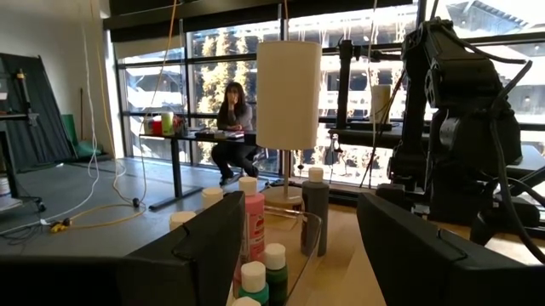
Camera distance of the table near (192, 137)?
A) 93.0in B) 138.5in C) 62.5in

A) 93.0in

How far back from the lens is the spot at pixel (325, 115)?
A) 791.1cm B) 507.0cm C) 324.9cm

C) 324.9cm

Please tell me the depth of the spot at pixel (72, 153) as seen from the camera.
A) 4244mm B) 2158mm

A) 4244mm

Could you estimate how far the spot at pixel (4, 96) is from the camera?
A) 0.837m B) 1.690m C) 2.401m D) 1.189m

C) 2.401m

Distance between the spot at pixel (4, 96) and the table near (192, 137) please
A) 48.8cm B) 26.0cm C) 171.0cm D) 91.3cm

C) 171.0cm

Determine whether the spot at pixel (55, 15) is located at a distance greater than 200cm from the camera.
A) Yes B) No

A) Yes

